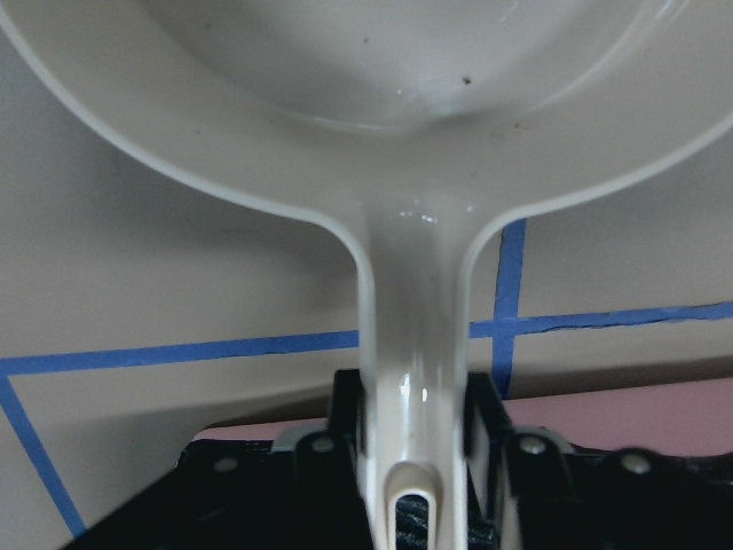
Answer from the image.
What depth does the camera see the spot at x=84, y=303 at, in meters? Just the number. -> 0.221
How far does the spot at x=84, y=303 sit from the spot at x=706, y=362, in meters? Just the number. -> 0.283
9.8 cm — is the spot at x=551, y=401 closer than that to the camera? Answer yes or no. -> no
